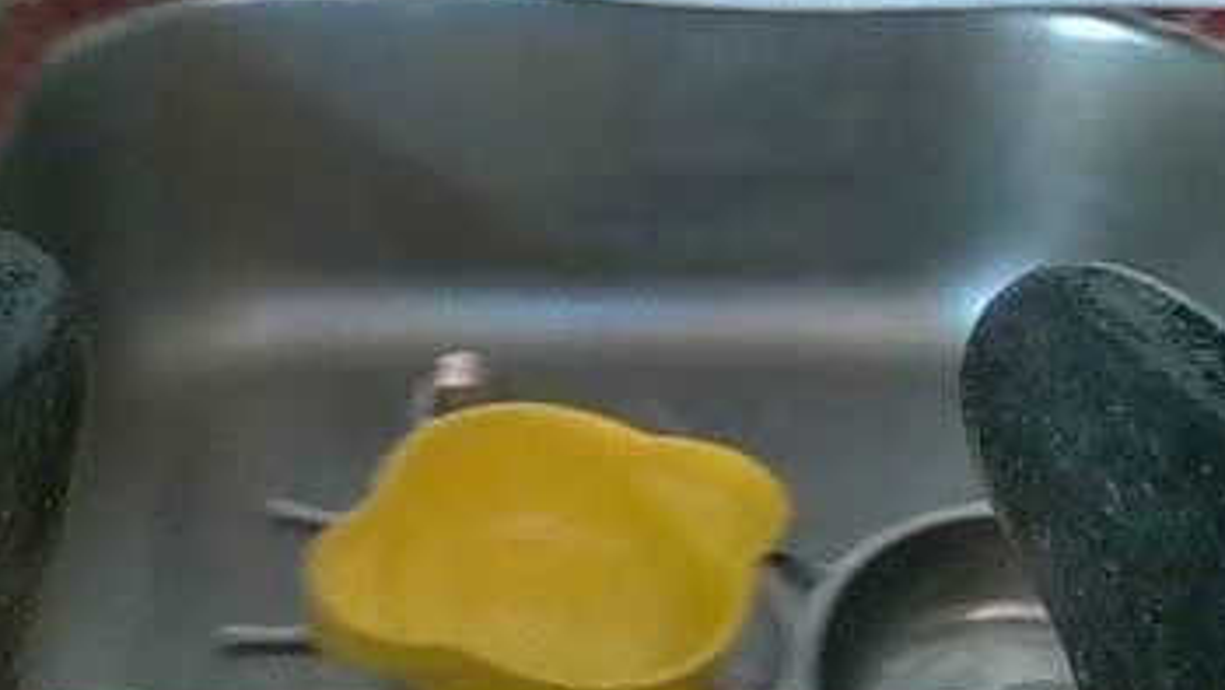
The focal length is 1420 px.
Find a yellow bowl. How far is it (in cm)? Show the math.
Pixel: (544, 551)
Opposite edges: (306, 555), (771, 555)
Size in the image = 771 − 306 = 465 px
Actual size ≈ 13.0 cm
Distance = focal length × actual size / size in the image = 1420 × 13.0 / 465 = 39.7 cm
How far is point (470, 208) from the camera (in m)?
0.52
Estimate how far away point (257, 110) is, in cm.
48.7
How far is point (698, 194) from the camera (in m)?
0.52
